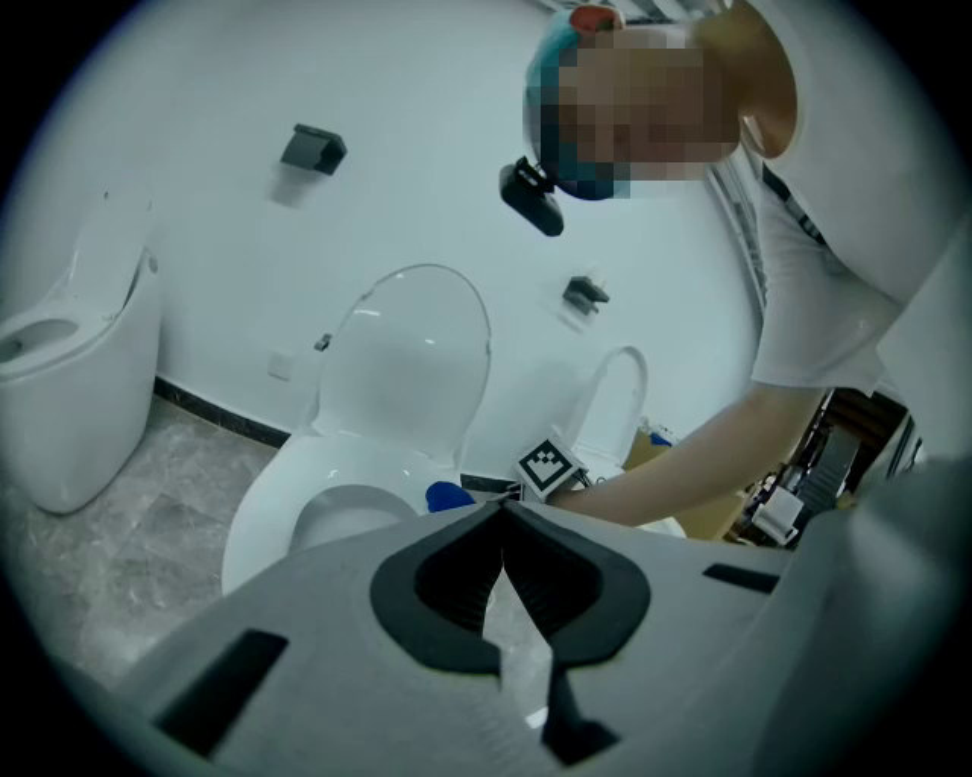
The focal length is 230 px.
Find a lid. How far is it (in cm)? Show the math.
Location: (406, 360)
Edge pixels: (333, 338), (487, 373)
Size in the image = sqrt((487 - 333)**2 + (373 - 338)**2) = 158 px
Physical size ~ 34.6 cm
Depth = focal length * physical size / size in the image = 230 * 34.6 / 158 = 50.4 cm
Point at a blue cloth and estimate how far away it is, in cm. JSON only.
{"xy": [444, 495], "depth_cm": 35.7}
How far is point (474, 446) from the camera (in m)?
1.03
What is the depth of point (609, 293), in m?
0.97
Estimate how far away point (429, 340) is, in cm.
48.2
